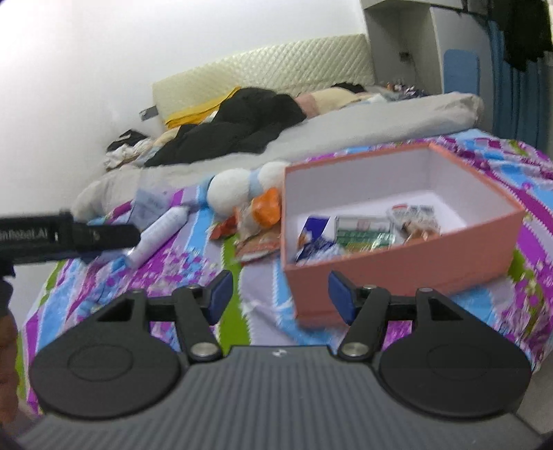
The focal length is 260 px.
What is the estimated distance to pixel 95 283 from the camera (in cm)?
47.7

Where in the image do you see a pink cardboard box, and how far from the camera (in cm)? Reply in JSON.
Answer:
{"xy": [397, 266], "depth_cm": 26.1}

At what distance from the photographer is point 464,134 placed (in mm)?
801

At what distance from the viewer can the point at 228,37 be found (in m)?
1.687

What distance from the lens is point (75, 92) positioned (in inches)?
50.14

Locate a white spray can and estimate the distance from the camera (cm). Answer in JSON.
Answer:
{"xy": [159, 232], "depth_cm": 58.6}

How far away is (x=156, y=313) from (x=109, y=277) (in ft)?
1.768

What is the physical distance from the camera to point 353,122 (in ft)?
2.879

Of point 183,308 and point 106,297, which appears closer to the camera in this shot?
point 183,308

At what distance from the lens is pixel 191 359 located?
5.4 centimetres

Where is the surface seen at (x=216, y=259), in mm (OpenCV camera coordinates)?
(-130, 90, 511)

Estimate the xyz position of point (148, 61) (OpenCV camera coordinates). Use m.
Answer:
(-1.113, -1.306, 1.678)

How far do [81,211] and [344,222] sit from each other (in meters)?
1.016

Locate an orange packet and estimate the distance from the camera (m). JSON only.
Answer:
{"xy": [266, 207], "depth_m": 0.524}

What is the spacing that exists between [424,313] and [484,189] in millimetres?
389

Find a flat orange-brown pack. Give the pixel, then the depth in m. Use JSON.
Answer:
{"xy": [257, 248], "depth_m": 0.477}

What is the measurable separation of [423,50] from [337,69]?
78.6cm

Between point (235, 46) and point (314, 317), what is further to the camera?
point (235, 46)

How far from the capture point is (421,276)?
0.884 feet

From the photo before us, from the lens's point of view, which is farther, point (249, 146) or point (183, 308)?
point (249, 146)

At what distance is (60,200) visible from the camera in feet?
3.649
